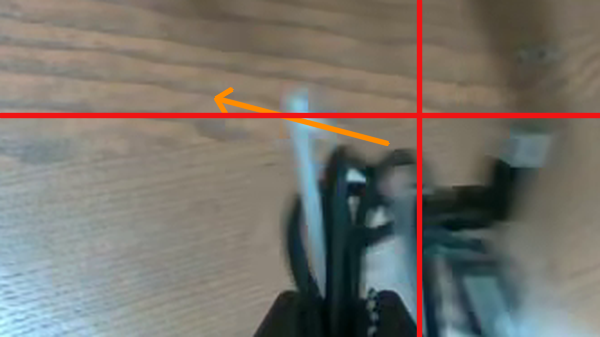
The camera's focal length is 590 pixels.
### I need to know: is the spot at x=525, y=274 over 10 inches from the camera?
Yes.

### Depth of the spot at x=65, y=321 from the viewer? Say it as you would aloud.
Eleven inches.

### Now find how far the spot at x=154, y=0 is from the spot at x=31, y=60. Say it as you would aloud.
Two inches.

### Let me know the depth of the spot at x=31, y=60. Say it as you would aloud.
Nine inches.

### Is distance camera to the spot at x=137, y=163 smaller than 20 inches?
Yes.

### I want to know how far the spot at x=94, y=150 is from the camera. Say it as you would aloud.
Ten inches.

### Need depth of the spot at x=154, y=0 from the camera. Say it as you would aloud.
Ten inches.

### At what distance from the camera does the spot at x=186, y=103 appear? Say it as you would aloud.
Eleven inches.

